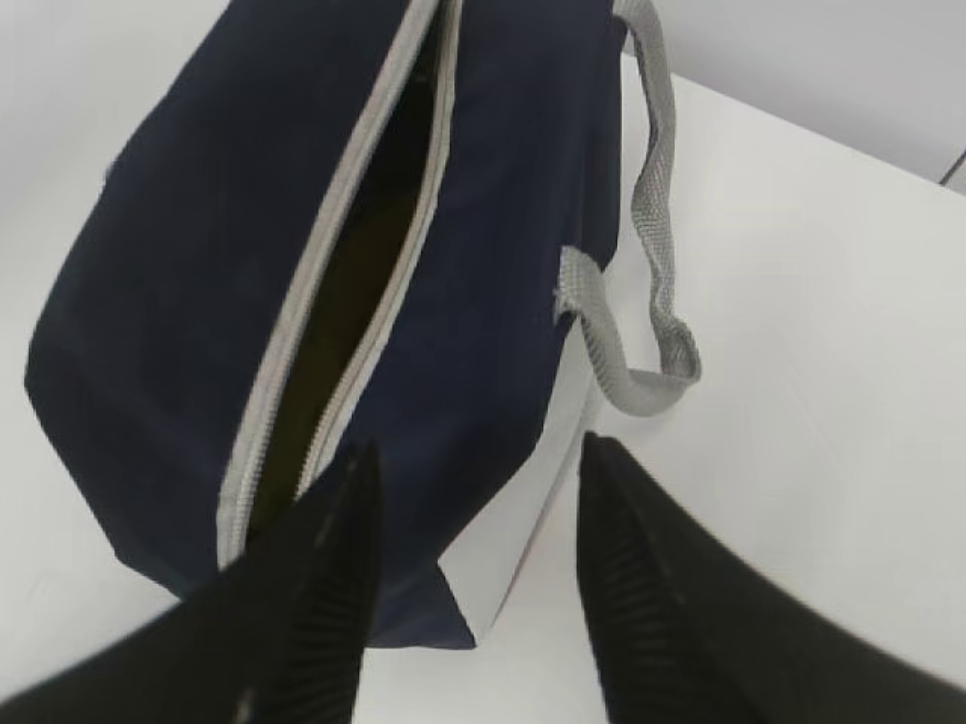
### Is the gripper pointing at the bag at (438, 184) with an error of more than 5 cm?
No

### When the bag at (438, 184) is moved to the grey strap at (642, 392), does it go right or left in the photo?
Right

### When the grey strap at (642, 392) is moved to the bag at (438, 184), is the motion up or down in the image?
Up

